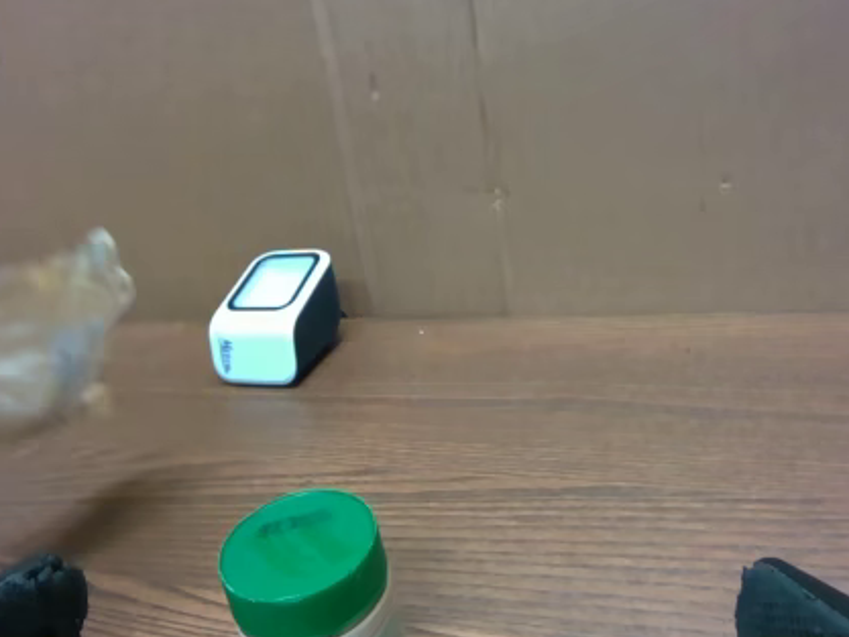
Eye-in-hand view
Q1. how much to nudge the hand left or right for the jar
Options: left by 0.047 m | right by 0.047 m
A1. left by 0.047 m

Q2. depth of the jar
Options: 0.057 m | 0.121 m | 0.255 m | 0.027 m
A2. 0.255 m

